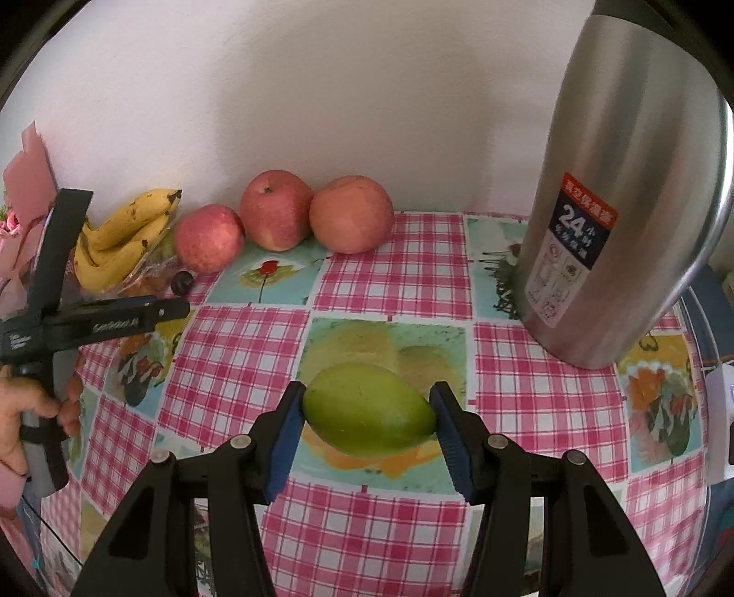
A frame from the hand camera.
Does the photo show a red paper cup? no
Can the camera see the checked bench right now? yes
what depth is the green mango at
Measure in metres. 0.094 m
